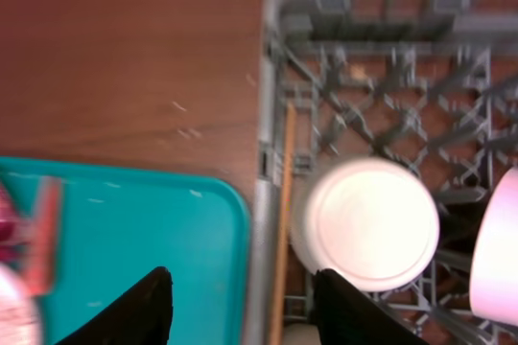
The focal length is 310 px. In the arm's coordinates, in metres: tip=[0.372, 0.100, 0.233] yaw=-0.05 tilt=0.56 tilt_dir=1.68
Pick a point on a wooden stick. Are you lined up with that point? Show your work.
Wooden stick: pixel (291, 111)
Spot straight below the gripper: (260, 240)
Gap right in the picture ≈ 0.029 m
Gap up in the picture ≈ 0.127 m
Picture right, in the arm's axes = (cos(yaw), sin(yaw)) = (cos(-0.05), sin(-0.05)) = (0.999, -0.050)
Picture up, in the arm's axes = (-sin(yaw), cos(yaw)) = (0.050, 0.999)
Move = gap right × picture right + gap up × picture up = 0.029 × (0.999, -0.050) + 0.127 × (0.050, 0.999) = (0.035, 0.125) m
Target = tip + move = (0.372, 0.100) + (0.035, 0.125) = (0.407, 0.225) m
Length of the move = √(0.035² + 0.125²) = 0.130 m
Lined up (within 0.02 m)? 0.130 ≥ 0.02, so no
